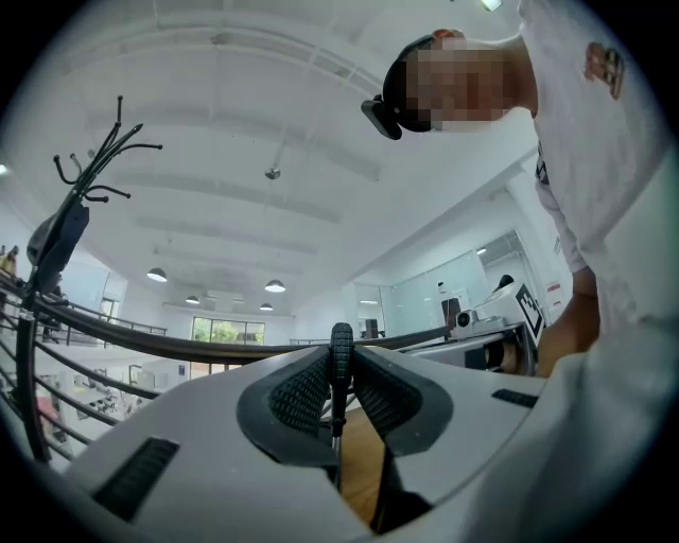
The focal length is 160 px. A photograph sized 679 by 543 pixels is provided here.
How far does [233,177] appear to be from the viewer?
267.3 cm

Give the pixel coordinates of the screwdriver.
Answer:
(341,345)

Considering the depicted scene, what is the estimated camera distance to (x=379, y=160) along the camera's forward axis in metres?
2.675

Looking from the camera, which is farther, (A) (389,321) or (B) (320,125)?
(A) (389,321)

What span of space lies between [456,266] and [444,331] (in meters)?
3.217

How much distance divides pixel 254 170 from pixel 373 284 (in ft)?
14.802

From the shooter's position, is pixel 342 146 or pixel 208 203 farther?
pixel 208 203

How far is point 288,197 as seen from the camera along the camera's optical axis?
135.13 inches

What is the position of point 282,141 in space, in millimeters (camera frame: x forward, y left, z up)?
(2098, 932, 2079)

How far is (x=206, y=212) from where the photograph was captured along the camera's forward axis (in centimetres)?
330.7

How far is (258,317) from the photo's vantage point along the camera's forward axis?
689.5cm

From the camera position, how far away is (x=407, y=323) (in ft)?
14.644

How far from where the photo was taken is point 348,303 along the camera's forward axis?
14.360 feet

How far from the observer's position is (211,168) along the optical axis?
7.631 feet

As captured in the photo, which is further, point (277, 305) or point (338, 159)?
point (277, 305)

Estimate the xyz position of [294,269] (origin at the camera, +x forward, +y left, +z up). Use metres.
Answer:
(6.310, 1.858, 0.015)

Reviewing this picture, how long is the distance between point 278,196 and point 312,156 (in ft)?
4.199

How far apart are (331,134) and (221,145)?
194.1 cm
